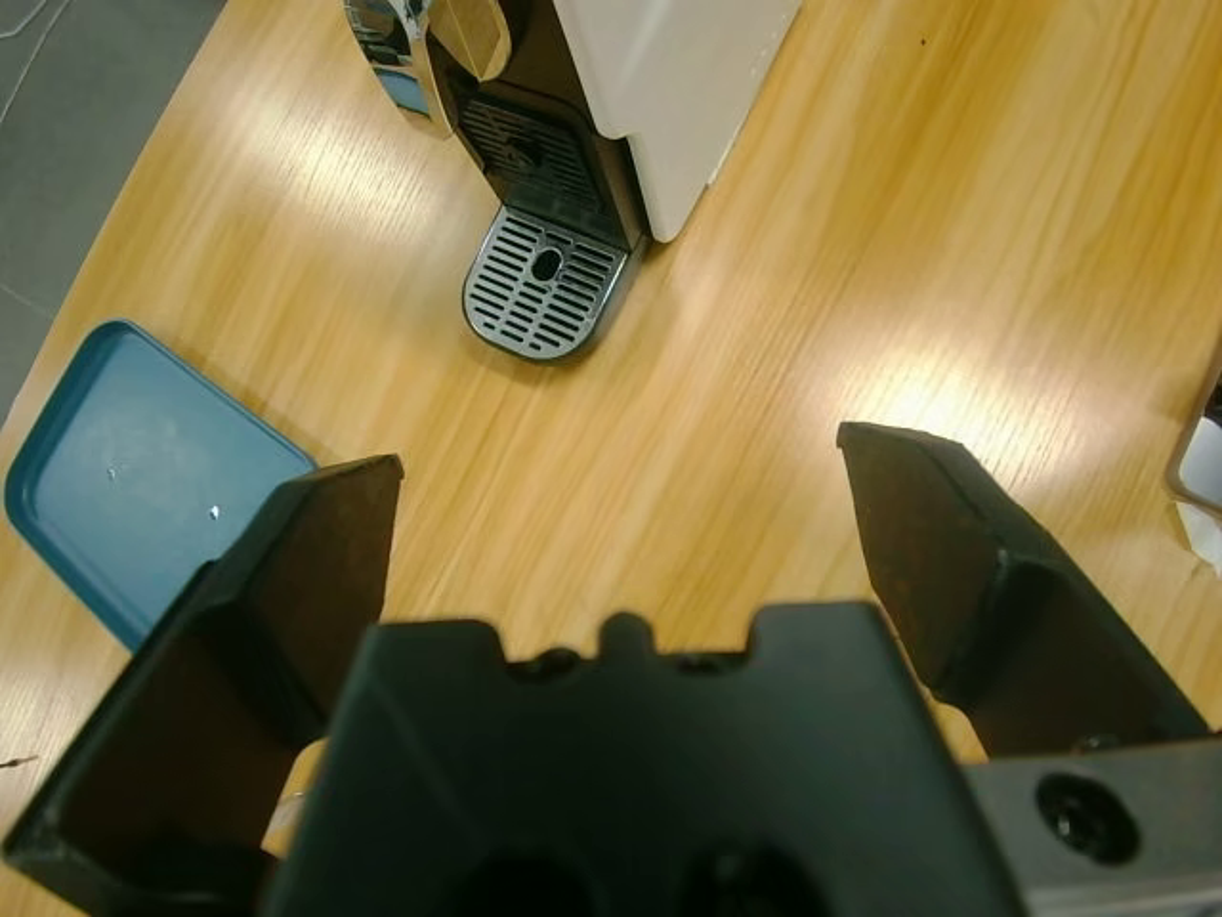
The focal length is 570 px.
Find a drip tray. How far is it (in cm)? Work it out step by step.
Position in the image: (545, 281)
Endpoints: (520, 353), (565, 230)
Size in pixels = √((565 − 520)² + (353 − 230)²) = 131 px
Real size ≈ 7.4 cm
Depth = focal length × real size ÷ size in pixels = 570 × 7.4 ÷ 131 = 32.2 cm
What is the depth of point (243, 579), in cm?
7.3
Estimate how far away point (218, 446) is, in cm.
37.1
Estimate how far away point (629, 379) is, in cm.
32.5
